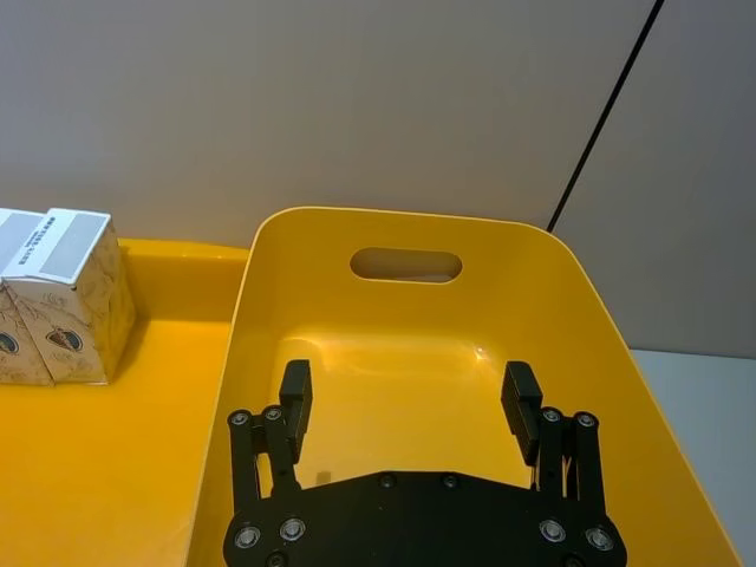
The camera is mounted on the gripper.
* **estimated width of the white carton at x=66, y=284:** 6.8 centimetres
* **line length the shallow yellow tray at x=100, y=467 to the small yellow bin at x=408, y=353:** 22.1 centimetres
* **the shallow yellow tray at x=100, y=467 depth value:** 28.0 centimetres
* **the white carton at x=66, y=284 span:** 11.3 centimetres
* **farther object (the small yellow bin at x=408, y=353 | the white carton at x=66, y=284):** the small yellow bin
